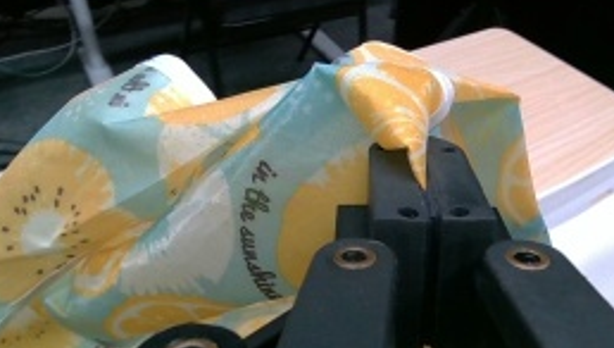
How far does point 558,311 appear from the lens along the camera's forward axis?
61 mm

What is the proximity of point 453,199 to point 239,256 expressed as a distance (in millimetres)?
73

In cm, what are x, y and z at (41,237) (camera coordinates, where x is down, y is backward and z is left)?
(1.8, -15.9, 7.5)

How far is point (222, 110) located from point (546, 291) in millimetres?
110

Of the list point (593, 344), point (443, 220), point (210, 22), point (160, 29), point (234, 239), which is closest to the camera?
point (593, 344)

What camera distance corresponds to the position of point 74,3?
5.149 ft

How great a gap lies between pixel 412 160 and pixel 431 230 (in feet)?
0.065

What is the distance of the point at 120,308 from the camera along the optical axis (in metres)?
0.155

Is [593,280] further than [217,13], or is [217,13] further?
[217,13]

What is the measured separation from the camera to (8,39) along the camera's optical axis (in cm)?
186.1

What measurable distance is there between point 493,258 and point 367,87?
2.34 inches

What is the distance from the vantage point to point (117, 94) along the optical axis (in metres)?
0.169

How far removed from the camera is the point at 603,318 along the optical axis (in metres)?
0.058

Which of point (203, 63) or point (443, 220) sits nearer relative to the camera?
point (443, 220)

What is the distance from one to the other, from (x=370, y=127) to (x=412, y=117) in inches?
0.40

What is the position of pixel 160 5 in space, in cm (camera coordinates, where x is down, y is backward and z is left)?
(-64.9, -209.4, 55.5)

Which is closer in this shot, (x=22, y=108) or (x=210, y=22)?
(x=210, y=22)

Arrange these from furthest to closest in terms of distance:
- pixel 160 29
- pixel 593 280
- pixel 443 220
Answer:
pixel 160 29, pixel 593 280, pixel 443 220

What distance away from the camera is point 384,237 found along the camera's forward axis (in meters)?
0.082

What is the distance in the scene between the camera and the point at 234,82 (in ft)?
5.681

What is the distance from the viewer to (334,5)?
128.5cm

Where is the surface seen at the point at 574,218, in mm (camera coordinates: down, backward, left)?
(42, -458, -253)

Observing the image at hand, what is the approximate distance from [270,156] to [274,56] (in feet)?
5.804
